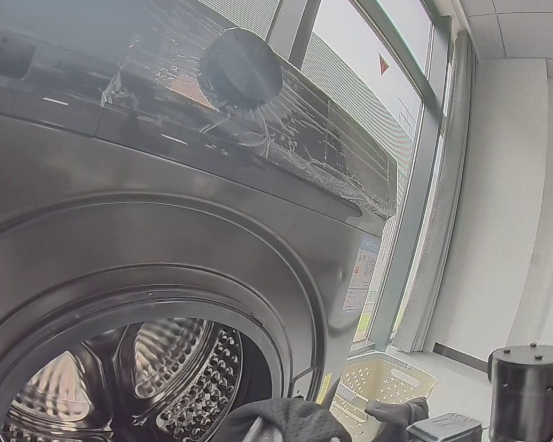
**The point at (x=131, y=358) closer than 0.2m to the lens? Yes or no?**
No

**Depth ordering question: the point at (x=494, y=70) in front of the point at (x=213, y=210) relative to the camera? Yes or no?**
No

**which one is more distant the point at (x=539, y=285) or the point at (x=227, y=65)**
point at (x=539, y=285)

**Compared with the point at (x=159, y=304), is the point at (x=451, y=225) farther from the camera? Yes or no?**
Yes

